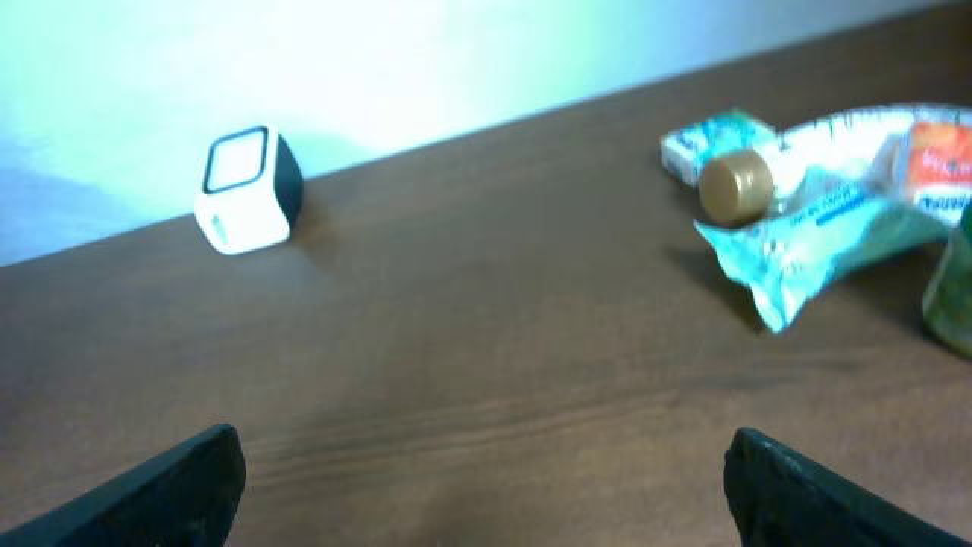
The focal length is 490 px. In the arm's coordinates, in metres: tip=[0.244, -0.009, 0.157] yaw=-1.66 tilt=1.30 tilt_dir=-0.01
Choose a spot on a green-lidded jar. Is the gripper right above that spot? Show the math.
Green-lidded jar: pixel (946, 304)
Going straight down, the gripper lands: below the image
Offset right in the image ≈ 0.206 m
Offset up in the image ≈ 0.131 m
Image right, in the arm's axes = (cos(yaw), sin(yaw)) = (cos(-1.66), sin(-1.66)) = (-0.089, -0.996)
Image up, in the arm's axes = (-sin(yaw), cos(yaw)) = (0.996, -0.089)
Move = offset right · image right + offset up · image up = 0.206 · (-0.089, -0.996) + 0.131 · (0.996, -0.089) = (0.112, -0.217) m
Goal = tip + move = (0.244, -0.009) + (0.112, -0.217) = (0.356, -0.226) m
Length of the move = √(0.112² + (-0.217)²) = 0.244 m
Lined up (within 0.02 m)? 0.244 ≥ 0.02, so no
